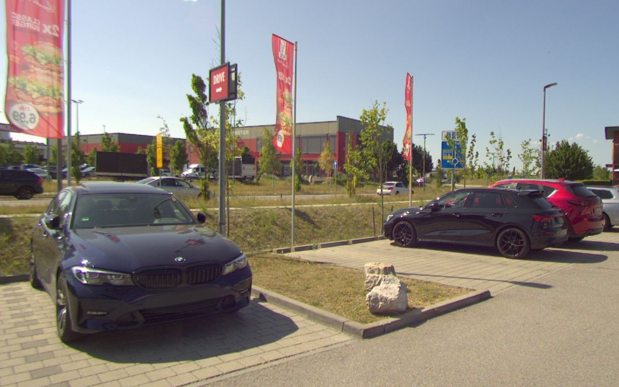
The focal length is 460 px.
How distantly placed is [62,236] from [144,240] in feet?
3.72

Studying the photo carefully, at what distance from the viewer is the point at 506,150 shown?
93.1 ft

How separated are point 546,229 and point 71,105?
1179 cm

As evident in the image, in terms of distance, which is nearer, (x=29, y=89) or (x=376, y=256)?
(x=376, y=256)

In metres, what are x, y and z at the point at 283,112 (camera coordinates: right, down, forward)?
(-0.89, -2.77, 16.39)

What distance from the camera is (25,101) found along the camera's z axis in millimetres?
11342

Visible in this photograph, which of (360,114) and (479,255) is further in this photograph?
(360,114)

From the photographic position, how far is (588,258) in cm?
870

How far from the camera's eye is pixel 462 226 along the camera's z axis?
9.90 m

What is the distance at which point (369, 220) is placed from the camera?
2230 cm

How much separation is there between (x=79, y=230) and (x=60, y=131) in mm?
8054

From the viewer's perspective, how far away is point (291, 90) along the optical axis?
17071 mm

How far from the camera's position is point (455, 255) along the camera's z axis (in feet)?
30.8

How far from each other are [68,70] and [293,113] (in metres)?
7.46

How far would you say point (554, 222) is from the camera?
8.86 m

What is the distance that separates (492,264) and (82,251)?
6.78 m

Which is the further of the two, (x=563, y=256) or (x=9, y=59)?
(x=9, y=59)

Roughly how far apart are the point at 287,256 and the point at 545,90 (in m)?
17.0

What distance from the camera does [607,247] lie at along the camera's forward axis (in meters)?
10.2

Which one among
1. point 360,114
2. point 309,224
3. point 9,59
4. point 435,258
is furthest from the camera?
point 309,224

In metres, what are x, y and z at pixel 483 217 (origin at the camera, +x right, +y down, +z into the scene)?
(3.73, 0.49, 9.51)

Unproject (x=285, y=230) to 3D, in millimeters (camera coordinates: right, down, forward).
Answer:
(-945, 1420, 18717)

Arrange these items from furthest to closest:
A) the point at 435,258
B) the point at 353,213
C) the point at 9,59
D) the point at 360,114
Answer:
the point at 353,213 > the point at 360,114 > the point at 9,59 > the point at 435,258
